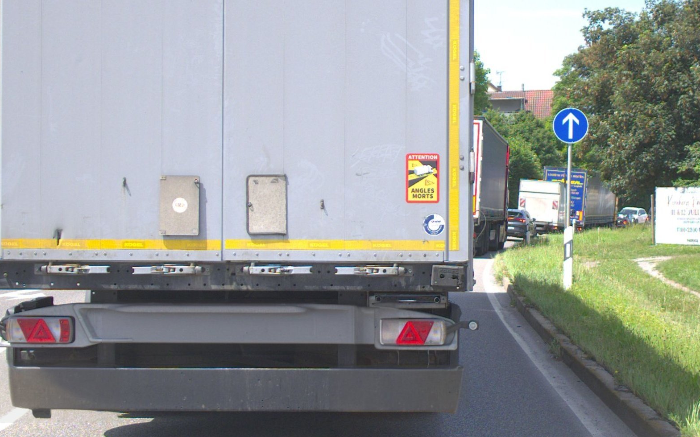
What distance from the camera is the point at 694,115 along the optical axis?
5045 centimetres

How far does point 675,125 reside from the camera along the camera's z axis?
50090 millimetres

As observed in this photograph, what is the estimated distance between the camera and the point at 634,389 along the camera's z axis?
10.9 metres

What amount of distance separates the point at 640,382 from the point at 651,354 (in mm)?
2050

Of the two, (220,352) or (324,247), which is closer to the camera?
(324,247)

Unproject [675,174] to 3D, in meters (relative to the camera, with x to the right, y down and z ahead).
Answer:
(10.86, -1.46, 50.97)

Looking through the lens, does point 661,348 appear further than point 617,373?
Yes

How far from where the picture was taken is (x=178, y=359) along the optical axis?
8631mm

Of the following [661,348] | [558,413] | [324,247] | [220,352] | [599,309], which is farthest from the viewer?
[599,309]

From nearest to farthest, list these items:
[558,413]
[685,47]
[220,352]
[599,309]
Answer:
[220,352]
[558,413]
[599,309]
[685,47]

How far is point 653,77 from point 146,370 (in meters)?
44.5

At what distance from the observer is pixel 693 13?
5264 cm

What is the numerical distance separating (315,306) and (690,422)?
510 cm

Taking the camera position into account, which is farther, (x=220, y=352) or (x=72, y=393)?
(x=220, y=352)

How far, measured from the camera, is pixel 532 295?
21.6 metres

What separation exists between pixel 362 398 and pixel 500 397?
3880 mm

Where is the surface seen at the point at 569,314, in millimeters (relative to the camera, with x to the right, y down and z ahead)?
(2454, 1067, 17128)

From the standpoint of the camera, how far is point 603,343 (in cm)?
1376

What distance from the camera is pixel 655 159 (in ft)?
166

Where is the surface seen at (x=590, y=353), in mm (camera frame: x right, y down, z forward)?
(2112, 1179, 13415)

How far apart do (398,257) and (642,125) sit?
148 feet

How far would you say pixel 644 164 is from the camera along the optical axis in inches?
2029

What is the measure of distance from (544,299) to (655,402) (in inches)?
387
